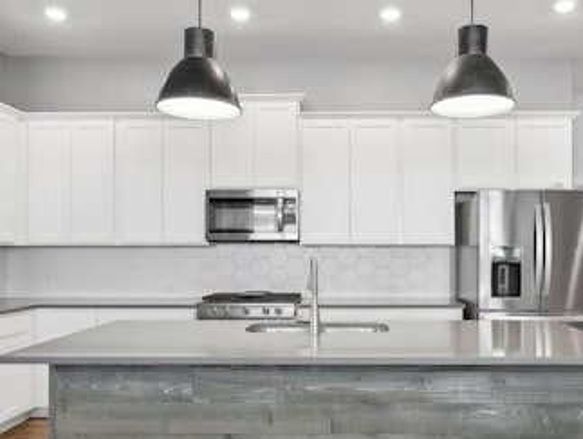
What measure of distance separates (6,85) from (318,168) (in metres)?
2.86

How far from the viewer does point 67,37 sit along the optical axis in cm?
531

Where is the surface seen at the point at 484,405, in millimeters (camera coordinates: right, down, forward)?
(829, 797, 2687)

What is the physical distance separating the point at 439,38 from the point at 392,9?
726 mm

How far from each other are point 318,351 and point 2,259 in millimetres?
4077

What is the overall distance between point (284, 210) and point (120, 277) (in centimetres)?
164

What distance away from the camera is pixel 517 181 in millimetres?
5151

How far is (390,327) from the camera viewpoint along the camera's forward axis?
10.7ft

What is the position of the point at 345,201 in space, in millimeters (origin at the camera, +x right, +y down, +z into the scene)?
(449, -144, 5257)

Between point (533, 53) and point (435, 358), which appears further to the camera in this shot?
point (533, 53)

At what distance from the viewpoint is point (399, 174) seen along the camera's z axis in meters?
5.23

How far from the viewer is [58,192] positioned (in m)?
5.48

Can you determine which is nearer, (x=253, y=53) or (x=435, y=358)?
(x=435, y=358)

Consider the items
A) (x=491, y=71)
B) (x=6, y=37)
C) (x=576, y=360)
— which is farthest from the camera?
(x=6, y=37)

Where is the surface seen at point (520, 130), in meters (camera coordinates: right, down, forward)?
(1.87, -0.72, 5.16)

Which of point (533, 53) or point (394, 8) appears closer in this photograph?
point (394, 8)

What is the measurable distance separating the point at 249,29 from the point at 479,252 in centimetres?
242

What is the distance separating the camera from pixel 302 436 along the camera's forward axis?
2752 mm

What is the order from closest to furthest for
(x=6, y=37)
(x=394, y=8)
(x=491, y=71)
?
(x=491, y=71)
(x=394, y=8)
(x=6, y=37)

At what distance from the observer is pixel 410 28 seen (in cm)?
488

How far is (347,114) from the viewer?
5.25 m

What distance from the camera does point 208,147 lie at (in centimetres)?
536

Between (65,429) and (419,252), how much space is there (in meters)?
3.44
